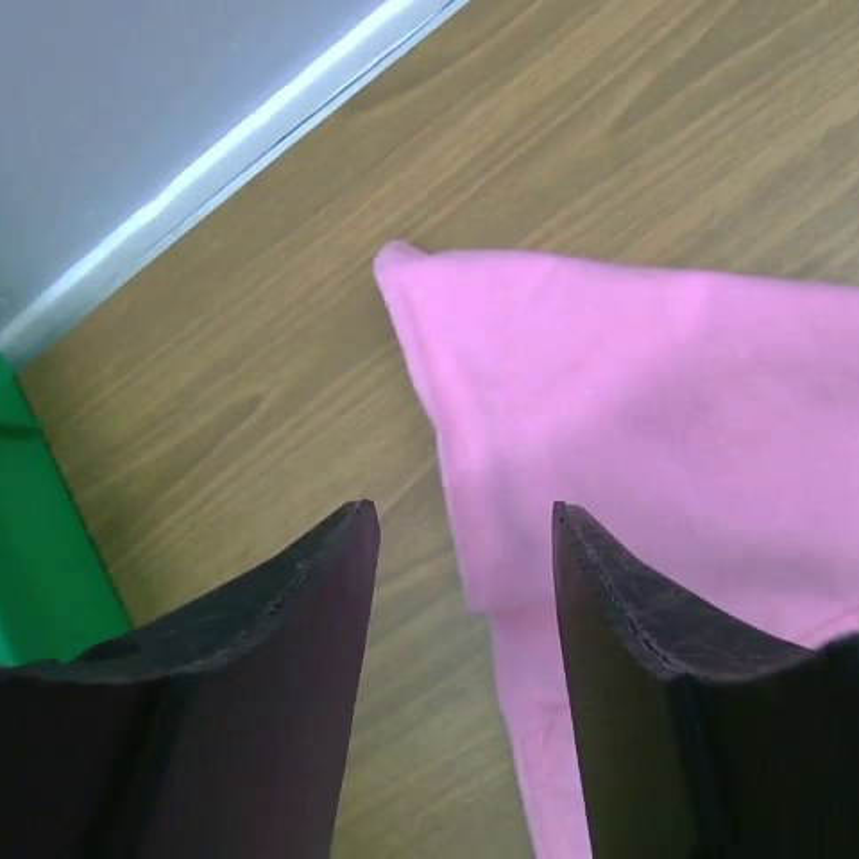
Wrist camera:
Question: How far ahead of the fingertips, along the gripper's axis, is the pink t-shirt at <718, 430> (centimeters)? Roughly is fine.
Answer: 5cm

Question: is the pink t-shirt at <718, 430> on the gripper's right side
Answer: yes

